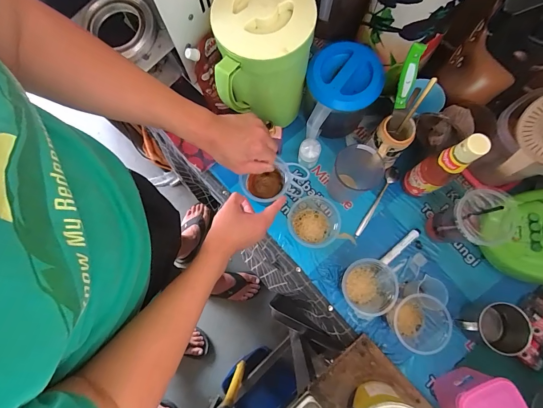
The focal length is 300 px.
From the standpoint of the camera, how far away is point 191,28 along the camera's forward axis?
515mm

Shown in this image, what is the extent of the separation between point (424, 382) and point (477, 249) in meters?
0.28

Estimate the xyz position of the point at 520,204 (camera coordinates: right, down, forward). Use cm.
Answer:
(46.3, 0.1, 56.4)

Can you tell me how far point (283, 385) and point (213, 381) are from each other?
0.966 feet

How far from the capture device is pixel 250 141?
0.45m

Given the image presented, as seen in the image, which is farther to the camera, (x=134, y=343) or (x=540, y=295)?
(x=540, y=295)

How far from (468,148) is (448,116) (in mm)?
85

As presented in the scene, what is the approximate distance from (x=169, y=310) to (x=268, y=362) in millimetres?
872

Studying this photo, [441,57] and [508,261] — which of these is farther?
[441,57]

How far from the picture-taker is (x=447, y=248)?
2.022 feet

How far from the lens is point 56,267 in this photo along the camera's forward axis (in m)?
0.23

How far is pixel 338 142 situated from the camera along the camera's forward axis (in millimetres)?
681

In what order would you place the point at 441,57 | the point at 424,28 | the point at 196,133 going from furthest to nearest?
the point at 441,57
the point at 424,28
the point at 196,133

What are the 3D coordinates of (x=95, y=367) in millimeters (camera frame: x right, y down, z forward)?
(-183, 170, 315)

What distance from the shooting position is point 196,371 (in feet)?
4.17

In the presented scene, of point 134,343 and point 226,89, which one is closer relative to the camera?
point 134,343

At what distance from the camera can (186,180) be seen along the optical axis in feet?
3.18

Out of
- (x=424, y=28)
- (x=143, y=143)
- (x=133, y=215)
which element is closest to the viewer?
(x=133, y=215)

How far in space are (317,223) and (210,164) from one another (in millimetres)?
270

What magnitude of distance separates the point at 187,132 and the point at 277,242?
0.30 m

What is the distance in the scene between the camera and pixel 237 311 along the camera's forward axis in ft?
4.27

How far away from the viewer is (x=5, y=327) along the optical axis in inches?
7.06

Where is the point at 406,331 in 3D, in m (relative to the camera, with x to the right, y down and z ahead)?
(0.240, 0.228, 0.541)
